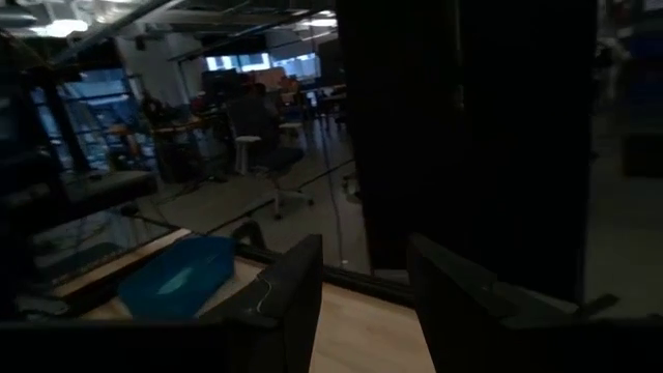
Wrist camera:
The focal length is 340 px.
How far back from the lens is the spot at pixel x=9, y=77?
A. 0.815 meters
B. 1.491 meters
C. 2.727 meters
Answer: A.
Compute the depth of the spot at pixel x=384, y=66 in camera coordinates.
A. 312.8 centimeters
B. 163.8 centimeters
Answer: B.
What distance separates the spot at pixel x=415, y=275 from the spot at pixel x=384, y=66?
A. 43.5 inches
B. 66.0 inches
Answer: B.
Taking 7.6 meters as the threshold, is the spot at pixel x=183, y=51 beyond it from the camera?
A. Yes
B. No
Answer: B.
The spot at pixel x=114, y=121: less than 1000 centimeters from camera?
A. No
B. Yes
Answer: B.
